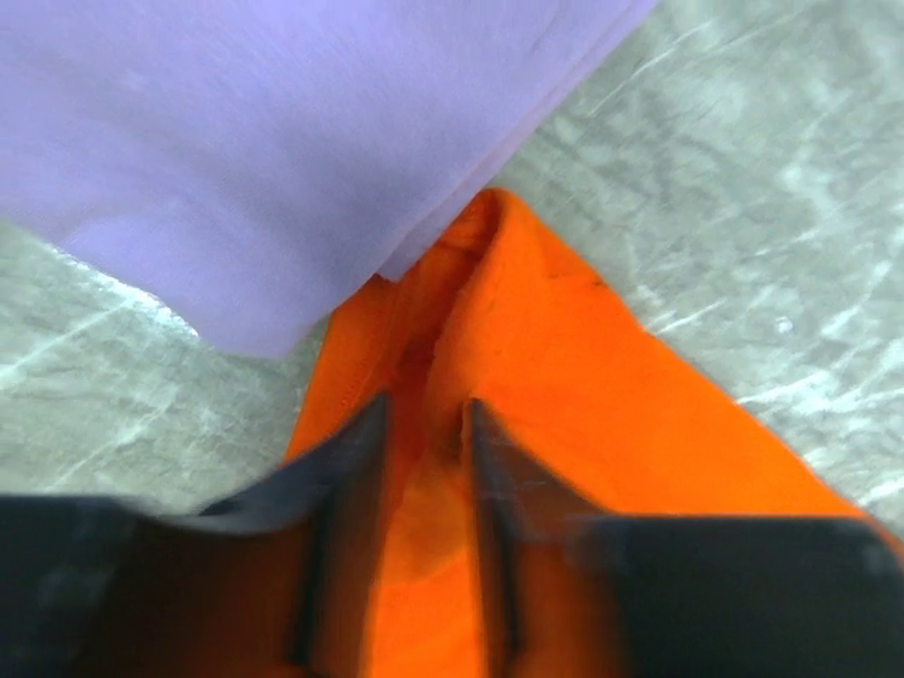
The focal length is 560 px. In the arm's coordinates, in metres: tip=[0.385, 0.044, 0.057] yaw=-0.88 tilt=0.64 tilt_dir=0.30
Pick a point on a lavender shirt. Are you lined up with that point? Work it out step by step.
Lavender shirt: pixel (243, 156)
Going straight down, the gripper lands at: (405, 370)
Error right in the image ~ -0.041 m
Error up in the image ~ 0.064 m
Image right, in the arm's axes = (cos(yaw), sin(yaw)) = (cos(-0.88), sin(-0.88)) = (0.637, -0.771)
Image up, in the arm's axes = (-sin(yaw), cos(yaw)) = (0.771, 0.637)
Move = error right * image right + error up * image up = -0.041 * (0.637, -0.771) + 0.064 * (0.771, 0.637) = (0.023, 0.072) m
Target = tip + move = (0.385, 0.044) + (0.023, 0.072) = (0.408, 0.116) m
Distance to move = sqrt(0.023**2 + 0.072**2) = 0.076 m
Lined up (within 0.02 m)? 0.076 >= 0.02, so no
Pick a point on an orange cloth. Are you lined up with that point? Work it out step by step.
Orange cloth: pixel (503, 321)
Going straight down, the gripper lands at: (405, 370)
Error right in the image ~ 0.030 m
Error up in the image ~ 0.017 m
Image right, in the arm's axes = (cos(yaw), sin(yaw)) = (cos(-0.88), sin(-0.88)) = (0.637, -0.771)
Image up, in the arm's axes = (-sin(yaw), cos(yaw)) = (0.771, 0.637)
Move = error right * image right + error up * image up = 0.030 * (0.637, -0.771) + 0.017 * (0.771, 0.637) = (0.032, -0.012) m
Target = tip + move = (0.385, 0.044) + (0.032, -0.012) = (0.417, 0.032) m
Distance to move = sqrt(0.032**2 + (-0.012)**2) = 0.034 m
Lined up (within 0.02 m)? 0.034 >= 0.02, so no
